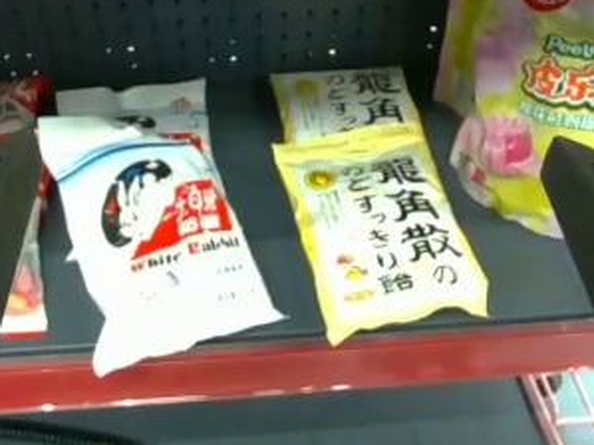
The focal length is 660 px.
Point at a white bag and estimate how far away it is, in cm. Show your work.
Pixel: (159, 223)
Opposite edges: (72, 247), (225, 198)
Apparent size = sqrt((225 - 72)^2 + (247 - 198)^2) = 161 px
Physical size ≈ 11.5 cm
Depth = focal length * physical size / apparent size = 660 * 11.5 / 161 = 47.1 cm
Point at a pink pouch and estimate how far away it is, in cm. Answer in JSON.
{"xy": [567, 34], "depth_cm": 44.2}
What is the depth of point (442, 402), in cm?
79.1
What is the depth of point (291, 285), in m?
0.474
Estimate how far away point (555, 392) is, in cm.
80.8
